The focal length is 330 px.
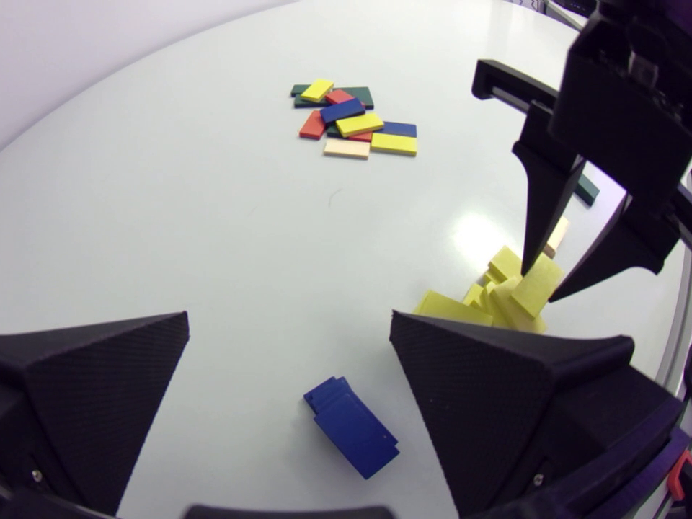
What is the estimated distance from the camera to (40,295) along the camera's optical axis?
20.1 centimetres

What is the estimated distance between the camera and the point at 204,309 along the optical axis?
0.673 feet

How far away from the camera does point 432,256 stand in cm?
22.9

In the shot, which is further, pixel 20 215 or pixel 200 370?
pixel 20 215

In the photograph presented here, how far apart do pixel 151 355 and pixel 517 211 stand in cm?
27.4

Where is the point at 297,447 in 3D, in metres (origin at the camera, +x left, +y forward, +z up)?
(0.023, 0.162, -0.107)

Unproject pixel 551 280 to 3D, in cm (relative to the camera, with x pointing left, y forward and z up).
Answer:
(-12.7, 17.2, -1.5)

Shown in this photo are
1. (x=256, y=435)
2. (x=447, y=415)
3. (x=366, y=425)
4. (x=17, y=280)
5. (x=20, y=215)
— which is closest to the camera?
(x=447, y=415)

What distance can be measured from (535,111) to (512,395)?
0.12 meters

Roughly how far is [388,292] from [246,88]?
12.18 inches

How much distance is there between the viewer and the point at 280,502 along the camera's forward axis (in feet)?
0.47

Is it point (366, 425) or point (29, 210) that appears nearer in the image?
point (366, 425)

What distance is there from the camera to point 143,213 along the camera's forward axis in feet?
0.82

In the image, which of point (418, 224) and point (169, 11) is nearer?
point (418, 224)

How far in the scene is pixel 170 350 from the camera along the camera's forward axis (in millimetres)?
89

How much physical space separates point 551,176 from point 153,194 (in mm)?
305

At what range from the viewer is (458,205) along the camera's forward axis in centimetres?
25.3

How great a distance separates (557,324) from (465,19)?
0.64m

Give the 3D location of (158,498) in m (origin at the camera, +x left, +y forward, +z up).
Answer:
(0.104, 0.135, -0.151)

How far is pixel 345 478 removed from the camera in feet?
0.50

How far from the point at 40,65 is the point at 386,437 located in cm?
75.1

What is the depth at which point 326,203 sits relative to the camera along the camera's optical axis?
0.25m

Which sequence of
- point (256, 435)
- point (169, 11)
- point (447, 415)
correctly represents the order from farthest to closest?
1. point (169, 11)
2. point (256, 435)
3. point (447, 415)
